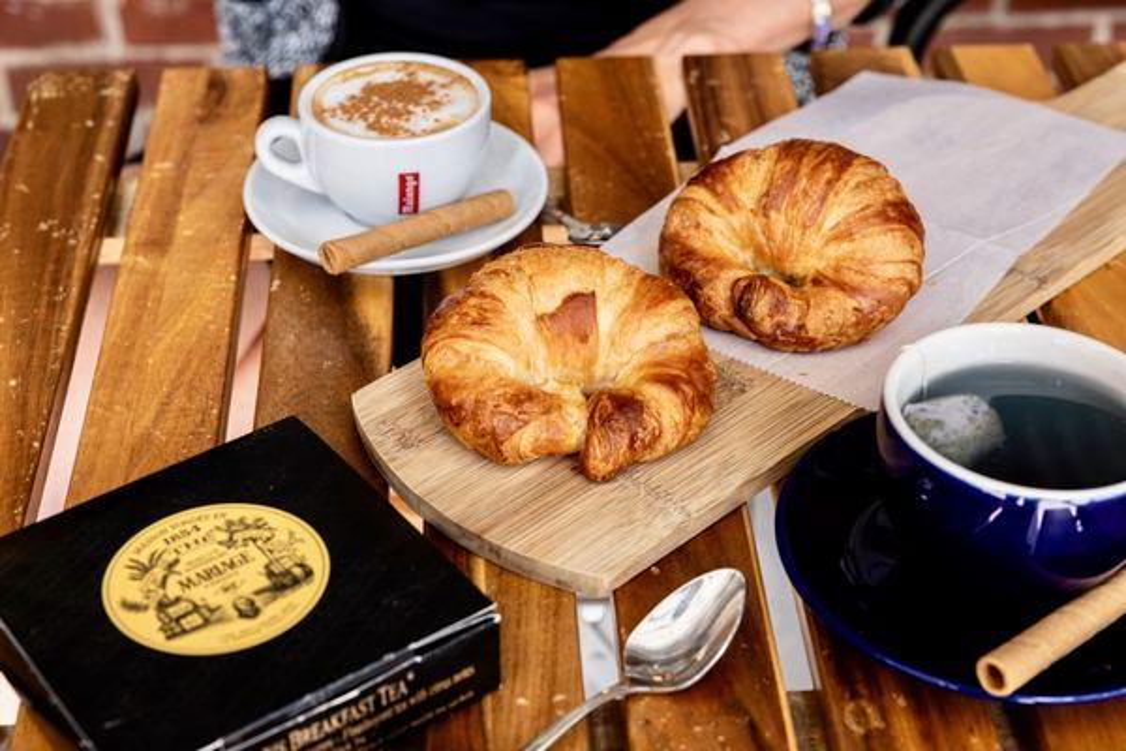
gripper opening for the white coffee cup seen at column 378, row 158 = 4.3 inches
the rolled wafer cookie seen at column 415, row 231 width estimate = 0.6 inches
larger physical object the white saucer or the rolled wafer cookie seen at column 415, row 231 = The white saucer
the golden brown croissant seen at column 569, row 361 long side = 4.9 inches
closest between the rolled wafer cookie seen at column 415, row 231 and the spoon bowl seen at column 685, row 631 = The spoon bowl
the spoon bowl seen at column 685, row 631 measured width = 1.2 inches
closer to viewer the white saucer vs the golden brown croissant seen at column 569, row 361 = The golden brown croissant
